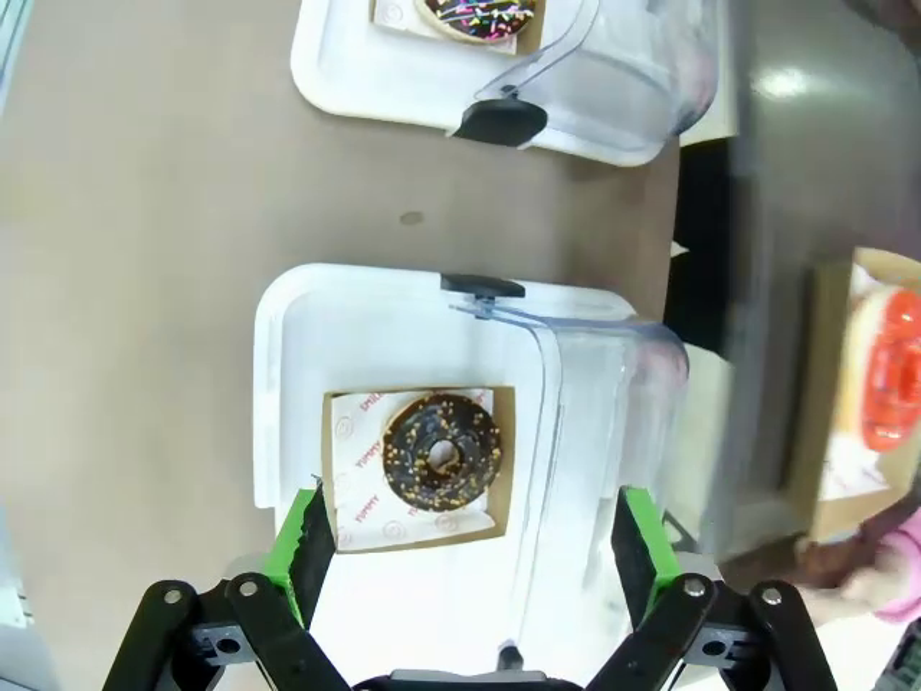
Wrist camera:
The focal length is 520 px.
How much is the width of the chocolate donut at (439, 423)? A rough figure will do. 0.09 metres
camera to the chocolate donut at (439, 423) distance pls
A rough figure will do. 0.38 metres
